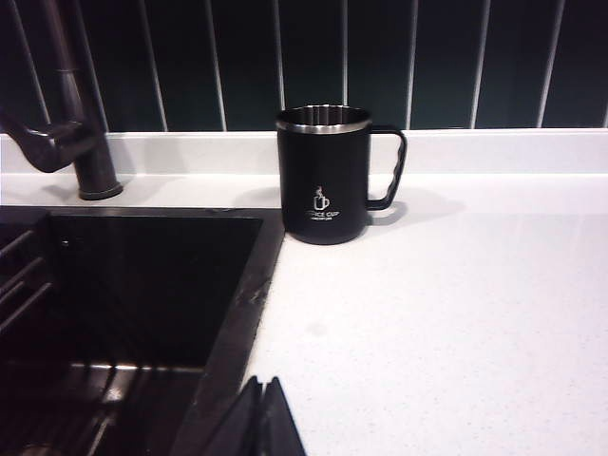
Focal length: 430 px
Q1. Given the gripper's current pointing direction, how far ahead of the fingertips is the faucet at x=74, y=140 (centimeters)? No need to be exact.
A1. Still 37 centimeters.

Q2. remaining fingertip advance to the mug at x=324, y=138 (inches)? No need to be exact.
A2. Estimated 11 inches.

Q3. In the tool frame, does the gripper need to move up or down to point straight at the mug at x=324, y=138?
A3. You'd move down.

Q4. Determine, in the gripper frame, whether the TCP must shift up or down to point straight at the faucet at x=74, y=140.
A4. You'd move down.

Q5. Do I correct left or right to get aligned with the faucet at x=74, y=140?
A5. My answer: left.

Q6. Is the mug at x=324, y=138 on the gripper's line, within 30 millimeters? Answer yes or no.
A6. no

